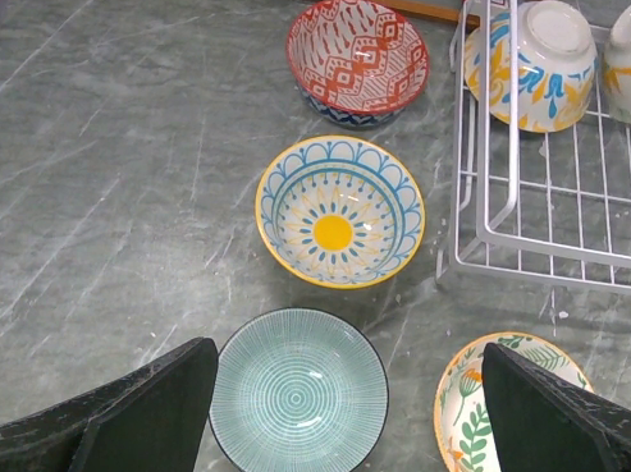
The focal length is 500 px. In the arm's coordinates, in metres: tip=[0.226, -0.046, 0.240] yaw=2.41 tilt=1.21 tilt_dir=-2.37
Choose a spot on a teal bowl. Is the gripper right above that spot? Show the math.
Teal bowl: pixel (300, 390)
Going straight down, the gripper lands at: (302, 415)
Error right in the picture: about -0.002 m
Error up in the picture: about 0.017 m
Picture right, in the arm's axes = (cos(yaw), sin(yaw)) = (cos(2.41), sin(2.41)) = (-0.744, 0.668)
Picture up, in the arm's axes = (-sin(yaw), cos(yaw)) = (-0.668, -0.744)
Move = error right * picture right + error up * picture up = -0.002 * (-0.744, 0.668) + 0.017 * (-0.668, -0.744) = (-0.010, -0.014) m
Target = tip + move = (0.226, -0.046) + (-0.010, -0.014) = (0.216, -0.060) m
Distance to move = sqrt((-0.010)^2 + (-0.014)^2) = 0.017 m
Lined up (within 0.02 m)? 0.017 < 0.02, so yes
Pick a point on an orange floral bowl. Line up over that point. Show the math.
Orange floral bowl: pixel (357, 55)
Going straight down, the gripper lands at: (302, 415)
Error right in the picture: about 0.036 m
Error up in the picture: about 0.317 m
Picture right, in the arm's axes = (cos(yaw), sin(yaw)) = (cos(2.41), sin(2.41)) = (-0.744, 0.668)
Picture up, in the arm's axes = (-sin(yaw), cos(yaw)) = (-0.668, -0.744)
Move = error right * picture right + error up * picture up = 0.036 * (-0.744, 0.668) + 0.317 * (-0.668, -0.744) = (-0.239, -0.212) m
Target = tip + move = (0.226, -0.046) + (-0.239, -0.212) = (-0.013, -0.258) m
Distance to move = sqrt((-0.239)^2 + (-0.212)^2) = 0.319 m
Lined up to begin with (within 0.02 m)? 0.319 >= 0.02, so no
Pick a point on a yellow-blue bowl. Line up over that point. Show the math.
Yellow-blue bowl: pixel (341, 207)
Going straight down, the gripper lands at: (302, 415)
Error right in the picture: about 0.025 m
Error up in the picture: about 0.166 m
Picture right, in the arm's axes = (cos(yaw), sin(yaw)) = (cos(2.41), sin(2.41)) = (-0.744, 0.668)
Picture up, in the arm's axes = (-sin(yaw), cos(yaw)) = (-0.668, -0.744)
Move = error right * picture right + error up * picture up = 0.025 * (-0.744, 0.668) + 0.166 * (-0.668, -0.744) = (-0.129, -0.107) m
Target = tip + move = (0.226, -0.046) + (-0.129, -0.107) = (0.097, -0.153) m
Distance to move = sqrt((-0.129)^2 + (-0.107)^2) = 0.168 m
Lined up to begin with (within 0.02 m)? 0.168 >= 0.02, so no
